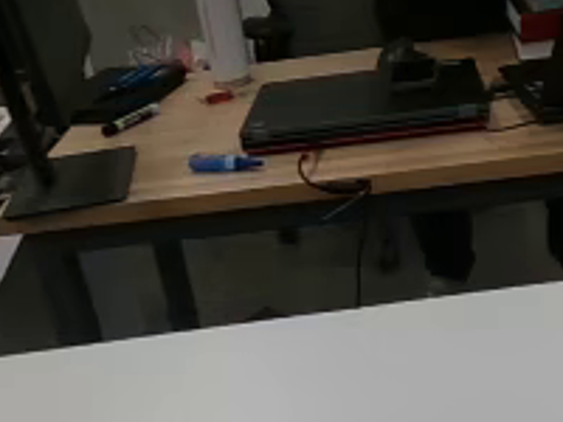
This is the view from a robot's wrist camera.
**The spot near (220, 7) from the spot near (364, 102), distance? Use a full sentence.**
A straight line from the spot near (220, 7) to the spot near (364, 102) would be 1.1 feet long.

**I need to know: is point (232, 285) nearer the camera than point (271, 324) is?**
no

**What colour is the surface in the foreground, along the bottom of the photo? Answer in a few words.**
White or light grey

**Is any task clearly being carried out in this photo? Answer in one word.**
No

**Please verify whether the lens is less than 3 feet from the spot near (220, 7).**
no

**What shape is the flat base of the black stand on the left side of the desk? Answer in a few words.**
Flat and four-sided

